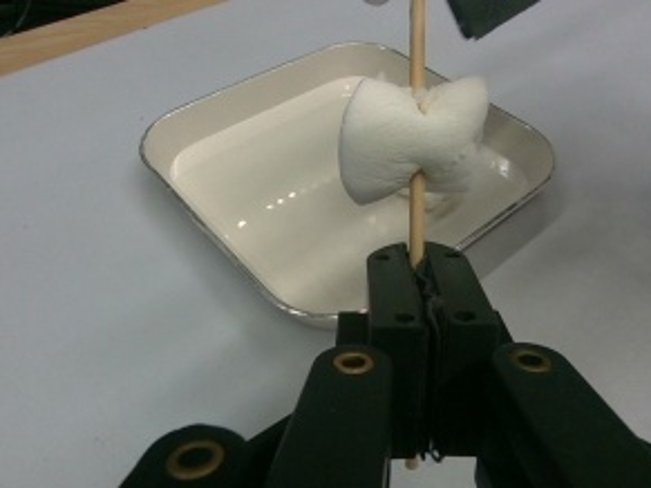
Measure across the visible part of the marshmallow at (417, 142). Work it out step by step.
Physical size ≈ 3.5 cm
Endpoints: (341, 142), (477, 142)
Size in the image = 477 − 341 = 136 px
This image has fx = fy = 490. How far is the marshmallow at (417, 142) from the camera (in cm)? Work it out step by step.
Distance = focal length × physical size / size in the image = 490 × 3.5 / 136 = 12.6 cm
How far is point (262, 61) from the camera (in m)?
0.301
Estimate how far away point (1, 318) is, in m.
0.185
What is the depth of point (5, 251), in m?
0.205
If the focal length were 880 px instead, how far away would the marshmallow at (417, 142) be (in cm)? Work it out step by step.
Distance = focal length × physical size / size in the image = 880 × 3.5 / 136 = 22.6 cm
